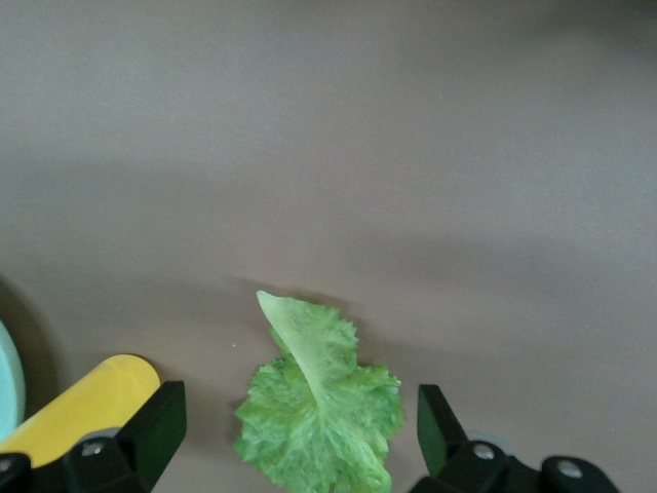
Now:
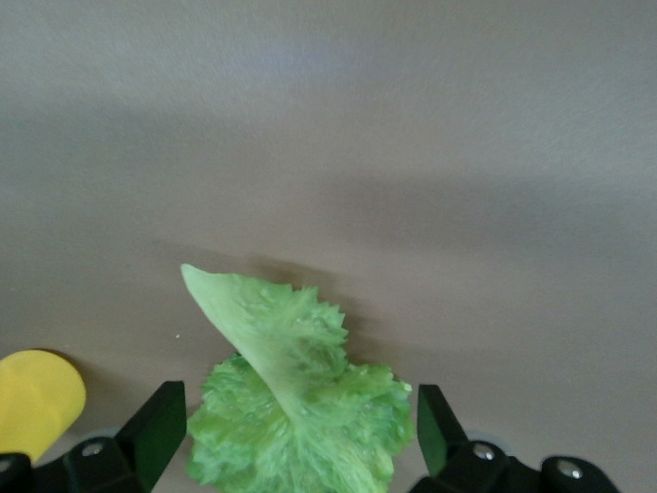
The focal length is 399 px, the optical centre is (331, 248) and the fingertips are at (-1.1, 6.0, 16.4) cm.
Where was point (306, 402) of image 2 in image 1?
[328, 390]
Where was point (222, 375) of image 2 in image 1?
[264, 375]
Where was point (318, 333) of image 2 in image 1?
[339, 340]
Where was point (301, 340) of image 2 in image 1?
[327, 344]
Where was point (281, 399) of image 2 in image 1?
[312, 386]
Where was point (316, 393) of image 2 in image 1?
[335, 384]
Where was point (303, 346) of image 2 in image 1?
[328, 349]
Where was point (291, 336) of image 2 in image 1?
[321, 341]
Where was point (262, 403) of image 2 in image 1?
[293, 395]
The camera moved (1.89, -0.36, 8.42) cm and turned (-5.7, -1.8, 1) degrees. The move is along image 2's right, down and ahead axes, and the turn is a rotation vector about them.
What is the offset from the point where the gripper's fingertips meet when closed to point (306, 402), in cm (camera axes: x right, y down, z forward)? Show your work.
In image 1: (328, 390)
Lens distortion: small
With the camera's turn undone = (328, 390) rotated by (5.7, 1.8, -1) degrees = (343, 347)
Parallax in y = 347 - 402 = -55 px
Pixels from centre = 347 - 248 = 99 px
Depth = (focal length × move down - pixels from centre × move ahead) / parallax = (399 × (-0.36) - 99 × 8.42) / (-55) = (-143.64 - 833.58) / (-55) = -977.22 / (-55) = 17.8 cm
Right of the camera = (x - centre x) × depth / focal length = (306 - 331) × 17.8 / 399 = -1.1 cm
Down from the camera = (y - centre y) × depth / focal length = (402 - 248) × 17.8 / 399 = 6.9 cm
Offset = (right, down, depth) - fingertips = (-1.1, 6.9, 17.8) - (-1.1, 6.0, 16.4) = (0.0, 0.9, 1.4) cm
Between the fingers? maybe
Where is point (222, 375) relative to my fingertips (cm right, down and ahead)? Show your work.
In image 1: (264, 375)
Lens distortion: small
With the camera's turn undone = (264, 375) rotated by (5.7, 1.8, -1) degrees = (280, 333)
Parallax in x = 280 - 222 = 58 px
Pixels from centre = 280 - 331 = -51 px
Depth = (focal length × move right - pixels from centre × move ahead) / parallax = (399 × 1.89 - (-51) × 8.42) / 58 = (754.11 - (-429.42)) / 58 = 1183.53 / 58 = 20.4 cm
Right of the camera = (x - centre x) × depth / focal length = (222 - 331) × 20.4 / 399 = -5.6 cm
Down from the camera = (y - centre y) × depth / focal length = (375 - 248) × 20.4 / 399 = 6.5 cm
Offset = (right, down, depth) - fingertips = (-5.6, 6.5, 20.4) - (-1.1, 6.0, 16.4) = (-4.5, 0.5, 4.0) cm
Between the fingers? no
